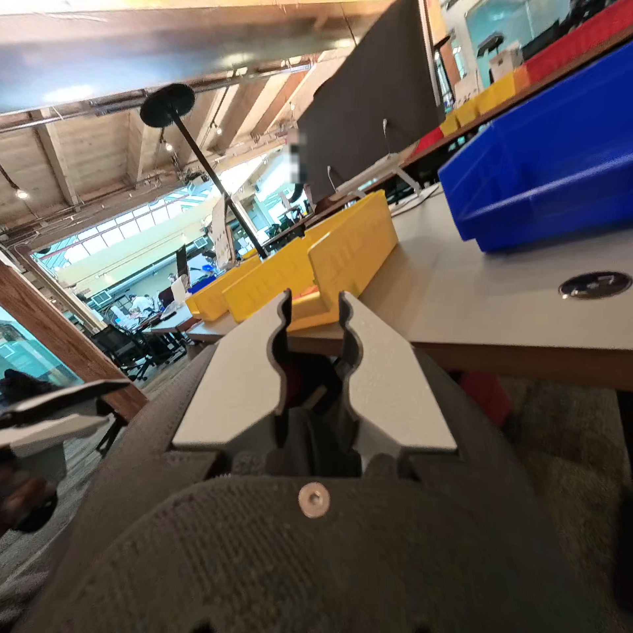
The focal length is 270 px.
How much larger is the depth of the spot at (297,374) than that of the spot at (430,81)? about 0.98 m
How much larger is the depth of the spot at (15,211) than that of the spot at (319,373)? about 3.35 m
How much larger is the depth of the spot at (113,159) than that of the spot at (241,444)? about 4.87 m
